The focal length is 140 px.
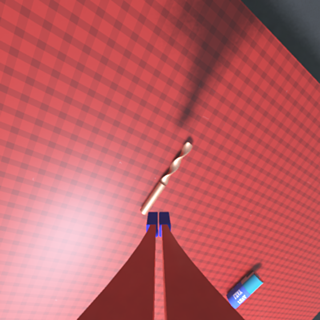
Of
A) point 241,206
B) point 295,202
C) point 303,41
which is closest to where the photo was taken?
point 241,206

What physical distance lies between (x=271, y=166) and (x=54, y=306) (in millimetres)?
365

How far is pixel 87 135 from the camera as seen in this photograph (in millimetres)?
144

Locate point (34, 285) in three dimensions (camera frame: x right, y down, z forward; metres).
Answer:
(-0.161, 0.160, 0.181)

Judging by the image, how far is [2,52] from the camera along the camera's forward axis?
0.374 feet

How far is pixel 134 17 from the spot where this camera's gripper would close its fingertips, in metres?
0.171

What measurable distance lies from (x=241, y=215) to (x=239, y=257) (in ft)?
0.292

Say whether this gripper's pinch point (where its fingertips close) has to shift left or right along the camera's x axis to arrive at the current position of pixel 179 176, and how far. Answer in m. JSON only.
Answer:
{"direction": "right", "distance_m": 0.026}

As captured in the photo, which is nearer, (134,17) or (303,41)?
(134,17)

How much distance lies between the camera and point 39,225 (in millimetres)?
160

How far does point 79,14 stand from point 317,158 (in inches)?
13.59

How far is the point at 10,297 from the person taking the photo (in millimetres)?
179

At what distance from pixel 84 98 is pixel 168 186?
13.2 cm

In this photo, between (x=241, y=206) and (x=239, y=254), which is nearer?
(x=241, y=206)

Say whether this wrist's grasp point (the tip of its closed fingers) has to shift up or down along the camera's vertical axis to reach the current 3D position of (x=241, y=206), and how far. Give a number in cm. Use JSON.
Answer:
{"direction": "down", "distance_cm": 2.9}

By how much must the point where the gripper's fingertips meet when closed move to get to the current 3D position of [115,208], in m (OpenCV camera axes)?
(-0.054, 0.017, 0.069)

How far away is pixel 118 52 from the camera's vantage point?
12.9cm

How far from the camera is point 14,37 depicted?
0.113 m

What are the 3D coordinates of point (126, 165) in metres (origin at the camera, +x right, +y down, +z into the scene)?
(-0.038, 0.006, 0.161)

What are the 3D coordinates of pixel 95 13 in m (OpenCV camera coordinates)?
(-0.054, -0.123, 0.119)

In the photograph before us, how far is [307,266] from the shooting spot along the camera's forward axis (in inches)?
11.90

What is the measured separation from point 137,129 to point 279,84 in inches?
7.03

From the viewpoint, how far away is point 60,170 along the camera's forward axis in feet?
0.485

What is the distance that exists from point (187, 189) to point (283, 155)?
149mm

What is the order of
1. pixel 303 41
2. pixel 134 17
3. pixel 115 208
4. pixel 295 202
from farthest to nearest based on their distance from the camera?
pixel 303 41
pixel 295 202
pixel 115 208
pixel 134 17

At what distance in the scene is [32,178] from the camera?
14.5 centimetres
